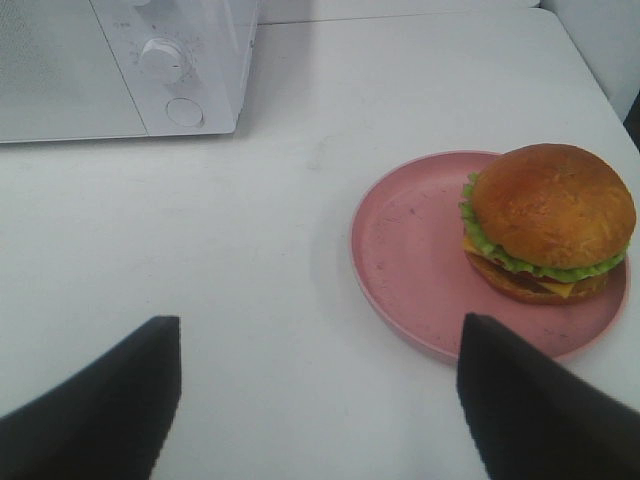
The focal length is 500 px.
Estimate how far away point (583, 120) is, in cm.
52.0
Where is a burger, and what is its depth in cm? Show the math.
Position in the image: (547, 210)
Opposite edges: (548, 144), (548, 303)
Apparent span = 303 - 144 = 159 px
True span: about 11.5 cm
Depth = focal length * true span / apparent span = 500 * 11.5 / 159 = 36.2 cm
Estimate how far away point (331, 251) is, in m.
0.43
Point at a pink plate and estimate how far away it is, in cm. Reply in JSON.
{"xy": [416, 277], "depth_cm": 40.6}
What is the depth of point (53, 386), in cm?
37.4
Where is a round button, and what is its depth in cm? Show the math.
Position in the image: (183, 110)
Opposite edges: (167, 112), (202, 112)
Apparent span = 202 - 167 = 35 px
True span: about 3.5 cm
Depth = focal length * true span / apparent span = 500 * 3.5 / 35 = 50.0 cm
